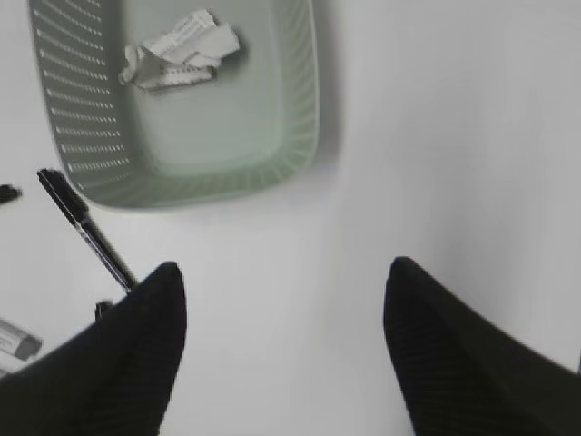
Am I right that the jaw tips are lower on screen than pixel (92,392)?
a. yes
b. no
b
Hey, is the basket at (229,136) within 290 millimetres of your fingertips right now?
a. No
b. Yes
b
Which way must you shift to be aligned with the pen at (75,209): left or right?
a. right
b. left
b
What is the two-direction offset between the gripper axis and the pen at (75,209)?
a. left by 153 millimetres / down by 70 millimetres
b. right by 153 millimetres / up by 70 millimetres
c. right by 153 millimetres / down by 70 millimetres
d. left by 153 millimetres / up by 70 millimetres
a
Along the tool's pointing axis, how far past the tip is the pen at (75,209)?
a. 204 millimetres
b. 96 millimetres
a
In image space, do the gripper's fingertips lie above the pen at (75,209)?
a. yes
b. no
b
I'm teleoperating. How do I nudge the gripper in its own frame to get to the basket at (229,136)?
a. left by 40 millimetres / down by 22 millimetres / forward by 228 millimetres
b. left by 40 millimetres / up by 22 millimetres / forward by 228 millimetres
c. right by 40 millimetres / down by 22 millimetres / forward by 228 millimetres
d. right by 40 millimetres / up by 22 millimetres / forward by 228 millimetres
a
